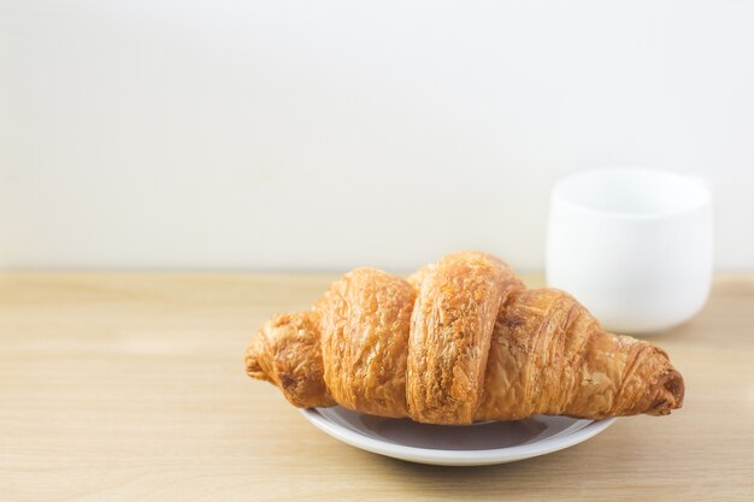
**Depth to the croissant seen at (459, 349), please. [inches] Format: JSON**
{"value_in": 23.3}

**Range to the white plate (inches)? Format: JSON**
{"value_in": 24.7}

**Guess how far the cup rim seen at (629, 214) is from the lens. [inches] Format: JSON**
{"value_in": 28.3}

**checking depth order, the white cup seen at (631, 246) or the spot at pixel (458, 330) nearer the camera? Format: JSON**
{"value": "spot at pixel (458, 330)"}

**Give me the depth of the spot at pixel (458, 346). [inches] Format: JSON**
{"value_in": 23.3}

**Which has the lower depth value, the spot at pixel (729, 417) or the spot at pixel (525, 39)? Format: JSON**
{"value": "spot at pixel (729, 417)"}

